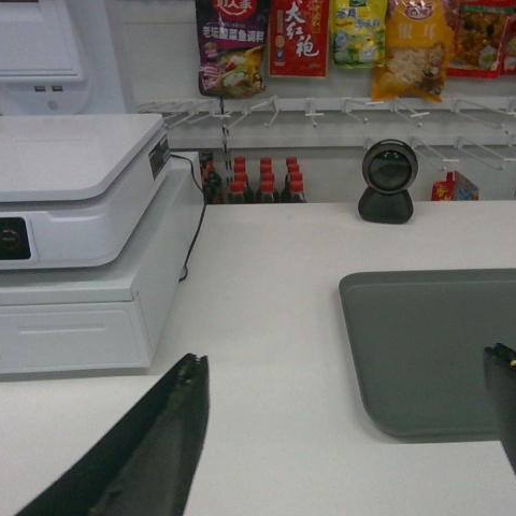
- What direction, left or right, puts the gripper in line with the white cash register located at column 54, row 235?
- Left
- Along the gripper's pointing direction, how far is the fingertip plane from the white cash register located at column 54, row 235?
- 24.1cm
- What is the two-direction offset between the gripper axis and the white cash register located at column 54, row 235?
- 21.2cm left, then 8.8cm down
